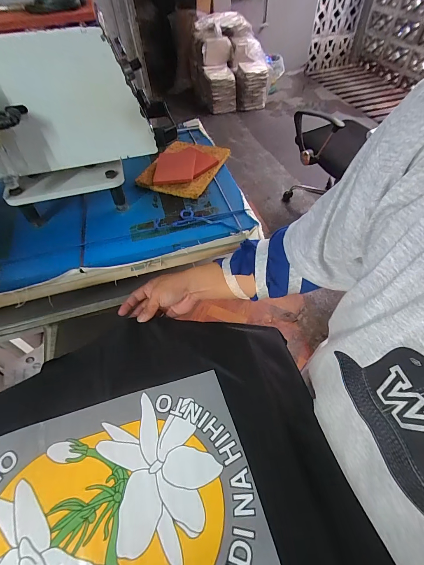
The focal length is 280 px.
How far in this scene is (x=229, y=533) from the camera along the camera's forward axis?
33.6 cm

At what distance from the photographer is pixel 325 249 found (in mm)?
348

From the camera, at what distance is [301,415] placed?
0.43 meters

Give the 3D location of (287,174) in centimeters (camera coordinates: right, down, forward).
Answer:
(64.9, -93.5, 242.7)

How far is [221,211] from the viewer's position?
50.2cm

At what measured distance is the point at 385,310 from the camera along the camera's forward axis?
0.22m

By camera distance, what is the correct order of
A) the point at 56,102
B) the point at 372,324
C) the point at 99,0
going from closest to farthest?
the point at 372,324
the point at 56,102
the point at 99,0

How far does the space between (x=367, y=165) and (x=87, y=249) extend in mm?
408

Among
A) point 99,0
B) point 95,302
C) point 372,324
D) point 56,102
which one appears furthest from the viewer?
point 99,0

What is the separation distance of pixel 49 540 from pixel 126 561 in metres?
0.10

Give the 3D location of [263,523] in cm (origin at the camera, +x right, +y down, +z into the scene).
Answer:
(6.2, 29.1, 34.0)

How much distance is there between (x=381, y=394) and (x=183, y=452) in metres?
0.27

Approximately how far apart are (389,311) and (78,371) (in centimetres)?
44.1

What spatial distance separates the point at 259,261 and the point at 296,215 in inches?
73.00

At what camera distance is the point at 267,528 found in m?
0.34

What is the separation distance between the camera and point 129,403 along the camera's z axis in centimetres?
42.5

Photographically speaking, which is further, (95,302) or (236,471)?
(95,302)

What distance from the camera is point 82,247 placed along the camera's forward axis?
463mm

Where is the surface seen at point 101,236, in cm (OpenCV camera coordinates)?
(-18.8, -7.8, 47.7)

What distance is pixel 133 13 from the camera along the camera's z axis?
1193 mm

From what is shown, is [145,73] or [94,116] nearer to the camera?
[94,116]

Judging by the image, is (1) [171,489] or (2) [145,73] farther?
(2) [145,73]

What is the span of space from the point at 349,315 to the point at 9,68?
472mm
